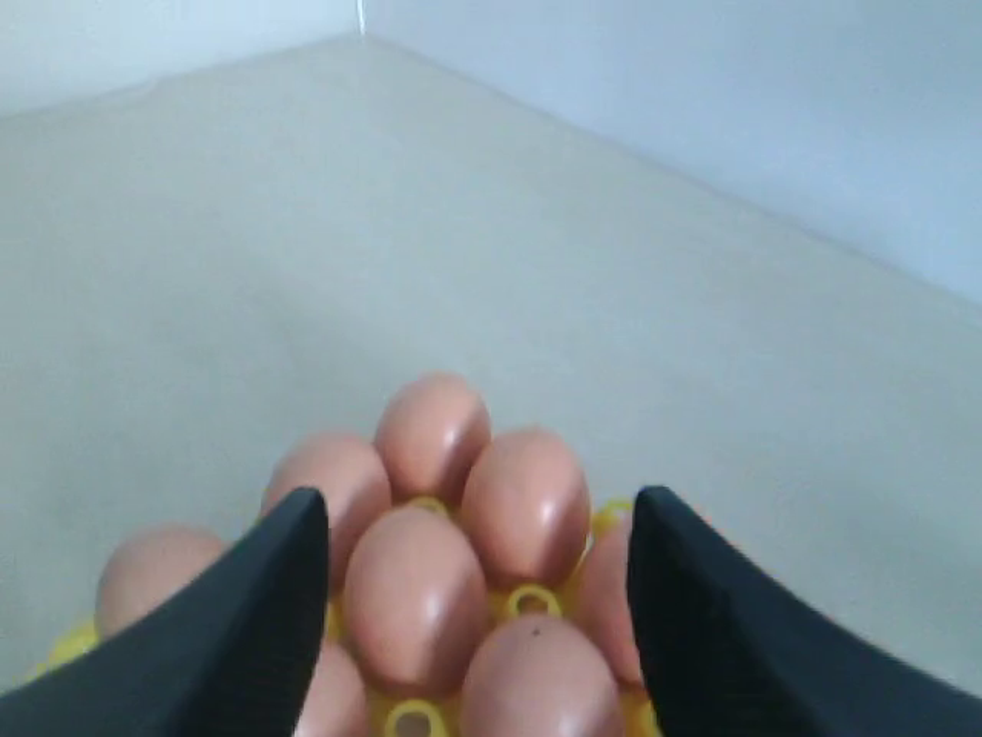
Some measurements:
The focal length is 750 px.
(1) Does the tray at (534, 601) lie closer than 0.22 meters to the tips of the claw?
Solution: yes
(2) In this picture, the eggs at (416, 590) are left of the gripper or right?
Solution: left
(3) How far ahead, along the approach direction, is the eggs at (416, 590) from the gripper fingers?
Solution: 0.067 meters
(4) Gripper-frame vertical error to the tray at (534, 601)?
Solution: down 0.081 meters
